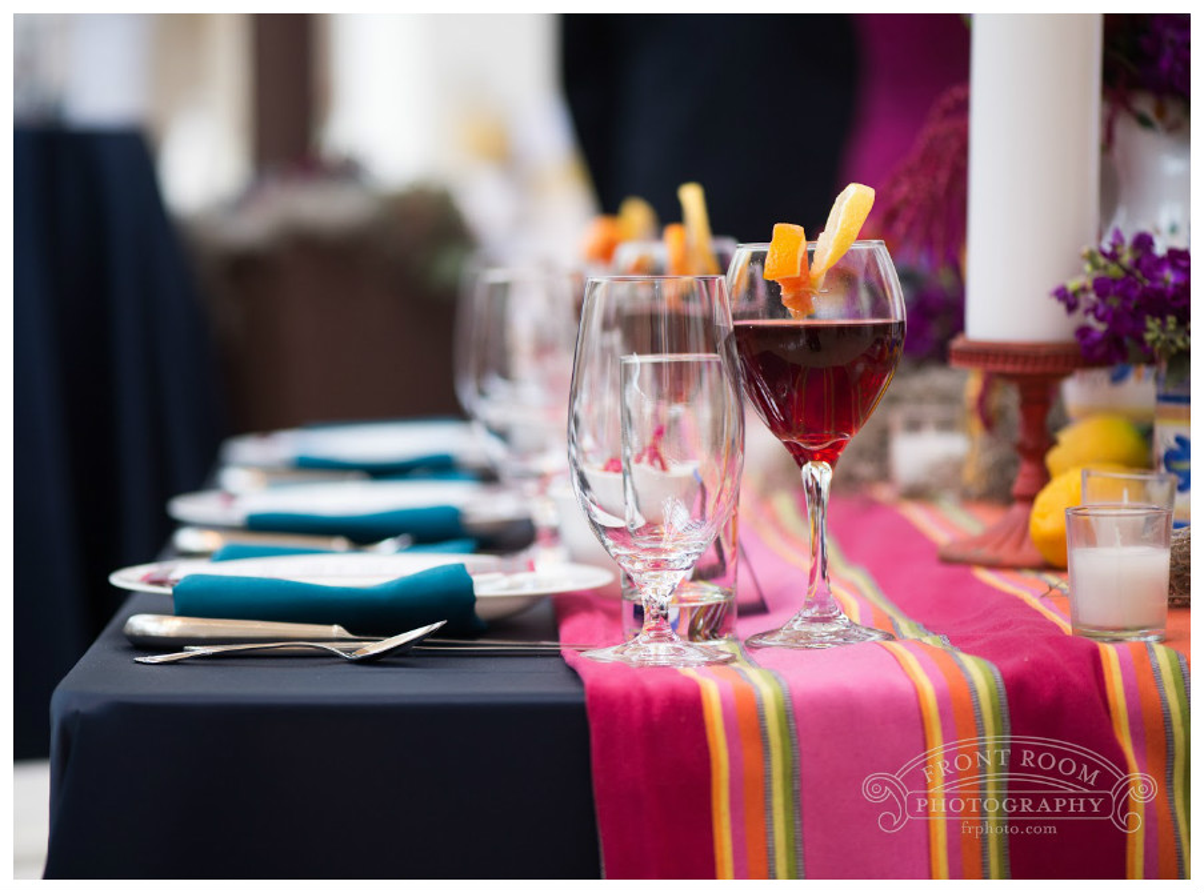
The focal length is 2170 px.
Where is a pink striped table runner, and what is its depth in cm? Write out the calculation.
Pixel: (894, 725)
Edges: (590, 720), (1187, 731)
Size in the image = sqrt((1187 - 590)**2 + (731 - 720)**2) = 597 px
Real size ~ 27.8 cm
Distance from the camera = focal length * real size / size in the image = 2170 * 27.8 / 597 = 101.0 cm
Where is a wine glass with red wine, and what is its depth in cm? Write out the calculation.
Pixel: (816, 393)
Edges: (812, 245), (816, 645)
Size in the image = sqrt((816 - 812)**2 + (645 - 245)**2) = 400 px
Real size ~ 20.3 cm
Distance from the camera = focal length * real size / size in the image = 2170 * 20.3 / 400 = 110.1 cm
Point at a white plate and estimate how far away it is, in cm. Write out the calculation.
Pixel: (382, 569)
Edges: (114, 573), (610, 581)
Size in the image = sqrt((610 - 114)**2 + (581 - 573)**2) = 496 px
Real size ~ 27.4 cm
Distance from the camera = focal length * real size / size in the image = 2170 * 27.4 / 496 = 119.9 cm
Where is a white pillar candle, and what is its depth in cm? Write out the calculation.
Pixel: (1030, 171)
Edges: (1016, 339), (1043, 16)
Size in the image = sqrt((1043 - 1016)**2 + (339 - 16)**2) = 324 px
Real size ~ 19.7 cm
Distance from the camera = focal length * real size / size in the image = 2170 * 19.7 / 324 = 131.9 cm
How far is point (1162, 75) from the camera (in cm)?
131.4
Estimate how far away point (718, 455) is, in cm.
102.8
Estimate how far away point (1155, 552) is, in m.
1.093
